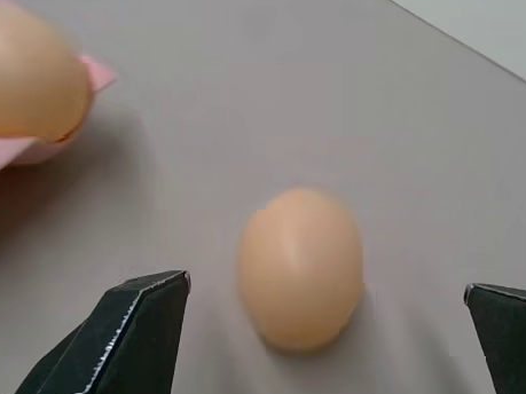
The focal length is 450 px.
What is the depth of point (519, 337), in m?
0.081
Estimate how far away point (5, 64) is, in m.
0.131
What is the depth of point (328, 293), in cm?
12.9
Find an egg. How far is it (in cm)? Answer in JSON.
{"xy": [303, 269], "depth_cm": 12.6}
